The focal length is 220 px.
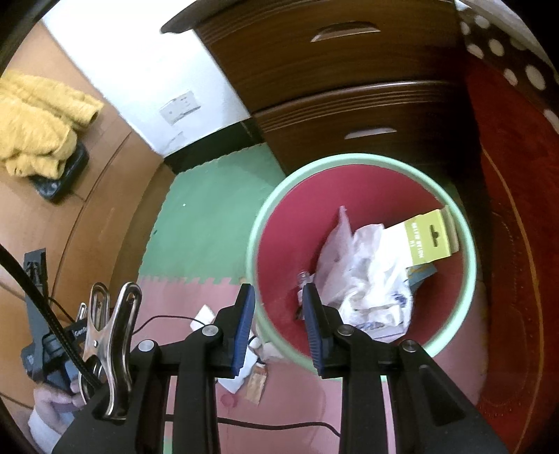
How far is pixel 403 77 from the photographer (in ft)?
0.76

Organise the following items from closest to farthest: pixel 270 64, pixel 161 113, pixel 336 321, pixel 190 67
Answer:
pixel 336 321
pixel 270 64
pixel 190 67
pixel 161 113

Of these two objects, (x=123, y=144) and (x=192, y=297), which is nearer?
(x=192, y=297)

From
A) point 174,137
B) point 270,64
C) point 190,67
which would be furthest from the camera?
point 174,137

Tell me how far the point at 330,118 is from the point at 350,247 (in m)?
0.23

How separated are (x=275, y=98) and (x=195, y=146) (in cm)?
68.0

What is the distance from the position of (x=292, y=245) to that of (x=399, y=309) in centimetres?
18.5

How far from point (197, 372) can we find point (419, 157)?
50.1cm

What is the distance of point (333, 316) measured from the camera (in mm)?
93

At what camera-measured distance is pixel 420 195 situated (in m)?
0.21

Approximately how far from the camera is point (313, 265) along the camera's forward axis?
1.225 feet

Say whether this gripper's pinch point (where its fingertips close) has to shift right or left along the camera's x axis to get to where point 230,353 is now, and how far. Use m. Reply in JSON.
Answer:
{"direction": "left", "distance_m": 0.021}

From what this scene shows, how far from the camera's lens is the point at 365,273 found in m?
0.22

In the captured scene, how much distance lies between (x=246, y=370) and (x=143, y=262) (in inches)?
25.63

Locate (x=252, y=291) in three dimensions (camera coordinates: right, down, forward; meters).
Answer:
(-0.016, 0.033, 0.119)

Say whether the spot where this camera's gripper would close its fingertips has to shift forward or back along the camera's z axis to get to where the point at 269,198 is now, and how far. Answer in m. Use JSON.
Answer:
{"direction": "forward", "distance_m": 0.132}

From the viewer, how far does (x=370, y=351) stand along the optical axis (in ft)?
0.22

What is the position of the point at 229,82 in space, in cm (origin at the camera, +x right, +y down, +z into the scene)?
(-8.3, -25.0, 28.4)

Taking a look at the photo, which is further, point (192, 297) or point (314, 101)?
point (192, 297)

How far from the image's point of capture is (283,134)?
1.232 feet

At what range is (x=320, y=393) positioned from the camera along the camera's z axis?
1.117ft

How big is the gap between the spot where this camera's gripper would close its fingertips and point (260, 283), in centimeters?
11.2

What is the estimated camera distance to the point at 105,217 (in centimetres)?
60.9

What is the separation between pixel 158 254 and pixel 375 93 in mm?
855

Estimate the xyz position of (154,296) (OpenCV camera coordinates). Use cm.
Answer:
(-45.1, 22.4, 65.3)

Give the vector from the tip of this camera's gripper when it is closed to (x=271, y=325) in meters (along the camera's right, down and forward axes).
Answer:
(-0.010, 0.054, 0.071)

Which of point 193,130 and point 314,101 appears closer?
point 314,101
